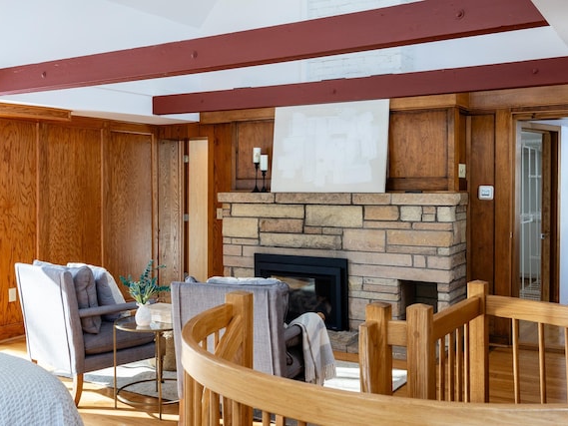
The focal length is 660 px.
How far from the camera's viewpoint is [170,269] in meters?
7.86

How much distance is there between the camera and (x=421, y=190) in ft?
19.4

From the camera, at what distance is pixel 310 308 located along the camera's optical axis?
6351 millimetres

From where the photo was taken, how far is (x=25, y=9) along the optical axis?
5432mm

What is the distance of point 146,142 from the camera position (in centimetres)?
754

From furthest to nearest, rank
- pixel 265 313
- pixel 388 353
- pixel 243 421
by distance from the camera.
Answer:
pixel 265 313 > pixel 388 353 > pixel 243 421

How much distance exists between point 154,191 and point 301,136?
2.14 metres

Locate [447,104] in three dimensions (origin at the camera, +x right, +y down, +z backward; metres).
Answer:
(1.41, -0.94, -5.66)

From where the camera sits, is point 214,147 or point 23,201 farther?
point 214,147

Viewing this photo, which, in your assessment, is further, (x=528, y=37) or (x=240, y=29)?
(x=240, y=29)

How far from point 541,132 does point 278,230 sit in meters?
2.90

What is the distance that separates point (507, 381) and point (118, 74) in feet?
11.7

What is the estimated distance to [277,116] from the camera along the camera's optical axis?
6547 millimetres

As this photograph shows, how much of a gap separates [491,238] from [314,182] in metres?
1.70

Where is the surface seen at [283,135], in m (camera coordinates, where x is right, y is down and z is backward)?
(-0.01, -0.77, -6.49)

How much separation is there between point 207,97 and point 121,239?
2073 mm

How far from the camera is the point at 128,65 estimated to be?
13.5 ft

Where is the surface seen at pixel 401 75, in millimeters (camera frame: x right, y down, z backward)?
(913, -1068, -5091)

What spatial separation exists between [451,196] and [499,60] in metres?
1.31

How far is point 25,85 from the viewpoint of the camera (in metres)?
4.73

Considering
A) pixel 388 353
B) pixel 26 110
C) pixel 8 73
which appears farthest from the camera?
pixel 26 110

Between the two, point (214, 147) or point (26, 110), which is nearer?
point (26, 110)

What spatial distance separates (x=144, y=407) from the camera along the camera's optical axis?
4.36 metres
